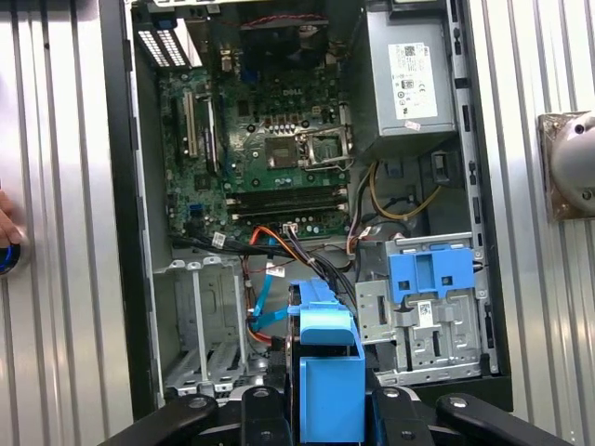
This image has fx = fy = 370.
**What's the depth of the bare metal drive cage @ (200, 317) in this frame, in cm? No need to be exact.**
The camera is separated from the bare metal drive cage @ (200, 317) by 36 centimetres.

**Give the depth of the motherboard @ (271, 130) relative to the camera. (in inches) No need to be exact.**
From the viewpoint of this photo, the motherboard @ (271, 130) is 20 inches away.

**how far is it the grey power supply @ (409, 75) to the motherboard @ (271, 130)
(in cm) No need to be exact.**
A string stretched from the grey power supply @ (409, 75) to the motherboard @ (271, 130) would measure 20 centimetres.

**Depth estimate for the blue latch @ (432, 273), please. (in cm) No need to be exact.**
From the viewpoint of this photo, the blue latch @ (432, 273) is 36 centimetres away.

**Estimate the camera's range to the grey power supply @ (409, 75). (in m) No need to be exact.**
From the lens, the grey power supply @ (409, 75) is about 0.37 metres away.

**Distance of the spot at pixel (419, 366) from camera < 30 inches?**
Yes.

